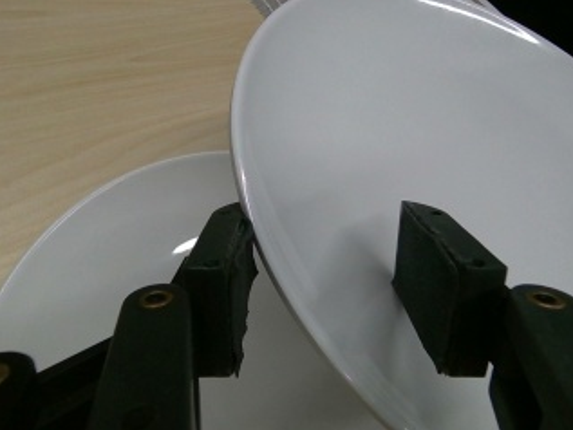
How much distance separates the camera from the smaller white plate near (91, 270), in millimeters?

Approx. 167 mm.

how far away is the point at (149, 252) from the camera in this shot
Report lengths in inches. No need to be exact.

Approx. 7 in.

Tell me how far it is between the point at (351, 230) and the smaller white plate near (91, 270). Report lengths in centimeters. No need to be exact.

Approx. 12 cm.

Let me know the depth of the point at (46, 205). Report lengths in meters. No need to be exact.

Approx. 0.19 m.

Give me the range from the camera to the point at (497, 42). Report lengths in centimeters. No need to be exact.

Approx. 18 cm.

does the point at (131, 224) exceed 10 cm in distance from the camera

Yes.

